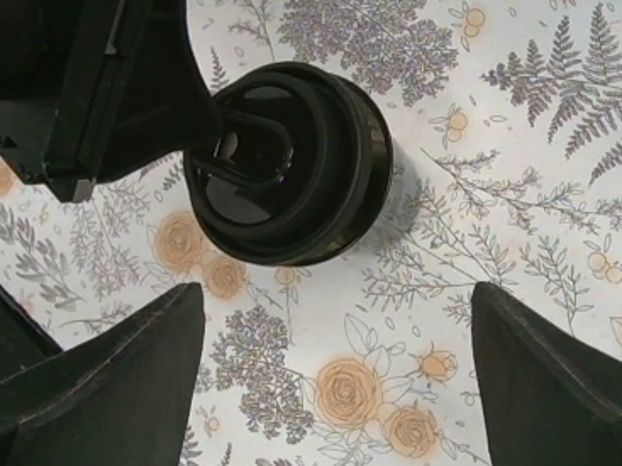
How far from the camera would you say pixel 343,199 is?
0.271 m

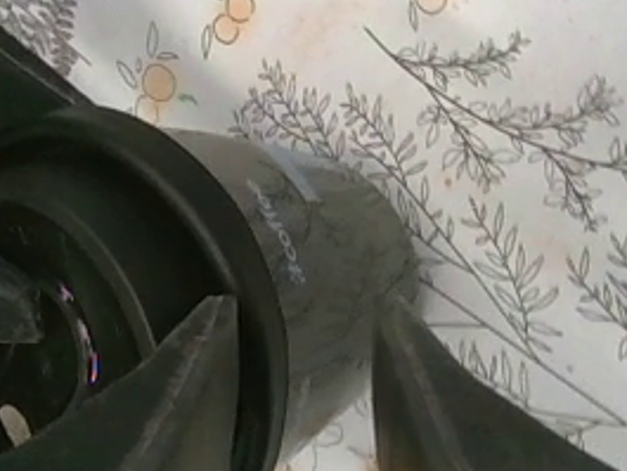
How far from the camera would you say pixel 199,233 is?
0.153 m

